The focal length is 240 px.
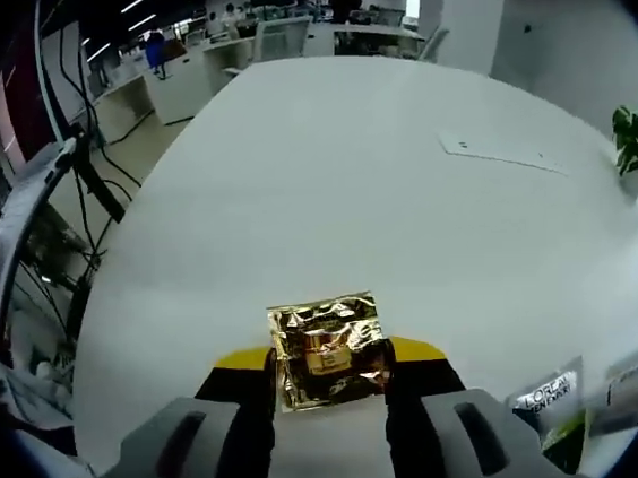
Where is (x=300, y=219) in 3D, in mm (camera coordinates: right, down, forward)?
(-18, -18, 229)

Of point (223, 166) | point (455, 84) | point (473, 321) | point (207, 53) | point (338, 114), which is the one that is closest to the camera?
point (473, 321)

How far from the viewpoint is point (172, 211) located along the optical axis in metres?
0.253

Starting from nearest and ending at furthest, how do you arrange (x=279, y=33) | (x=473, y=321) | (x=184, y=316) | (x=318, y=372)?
(x=318, y=372) → (x=473, y=321) → (x=184, y=316) → (x=279, y=33)

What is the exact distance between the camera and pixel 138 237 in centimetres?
23.6

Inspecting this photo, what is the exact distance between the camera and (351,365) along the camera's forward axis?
11.0 centimetres

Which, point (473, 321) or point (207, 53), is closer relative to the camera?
point (473, 321)

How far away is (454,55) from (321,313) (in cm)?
293.2

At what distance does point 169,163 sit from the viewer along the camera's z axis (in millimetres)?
320

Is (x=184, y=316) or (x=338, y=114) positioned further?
(x=338, y=114)

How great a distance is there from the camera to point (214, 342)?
166mm

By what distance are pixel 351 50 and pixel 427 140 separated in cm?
279.1

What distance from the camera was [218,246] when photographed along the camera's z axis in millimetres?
218

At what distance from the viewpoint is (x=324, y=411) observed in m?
0.133

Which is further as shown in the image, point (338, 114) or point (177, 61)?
point (177, 61)

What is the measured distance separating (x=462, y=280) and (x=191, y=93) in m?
2.585

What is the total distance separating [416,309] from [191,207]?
26.0 cm

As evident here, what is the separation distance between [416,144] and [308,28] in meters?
1.584

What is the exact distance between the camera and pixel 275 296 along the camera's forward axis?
18.6 cm

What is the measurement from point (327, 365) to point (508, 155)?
40.0cm

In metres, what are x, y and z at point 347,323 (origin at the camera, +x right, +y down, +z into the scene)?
(0.015, 0.046, 0.122)

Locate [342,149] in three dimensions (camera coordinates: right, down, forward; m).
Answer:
(0.029, -0.115, 0.291)

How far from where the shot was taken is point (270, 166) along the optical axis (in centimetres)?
28.1
